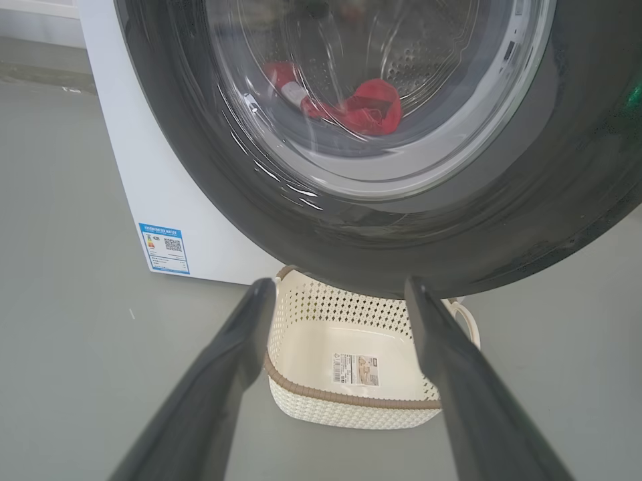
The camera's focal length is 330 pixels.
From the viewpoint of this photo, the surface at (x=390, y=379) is 535 millimeters away.
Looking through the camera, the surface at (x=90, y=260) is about 589 millimeters away.
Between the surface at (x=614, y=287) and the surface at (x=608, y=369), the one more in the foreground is the surface at (x=608, y=369).
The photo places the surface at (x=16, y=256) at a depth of 562 millimeters.
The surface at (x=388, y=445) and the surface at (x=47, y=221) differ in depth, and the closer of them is the surface at (x=388, y=445).
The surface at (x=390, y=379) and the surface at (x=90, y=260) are 562 millimeters apart.
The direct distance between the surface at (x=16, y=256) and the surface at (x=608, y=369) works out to 1185 millimeters.
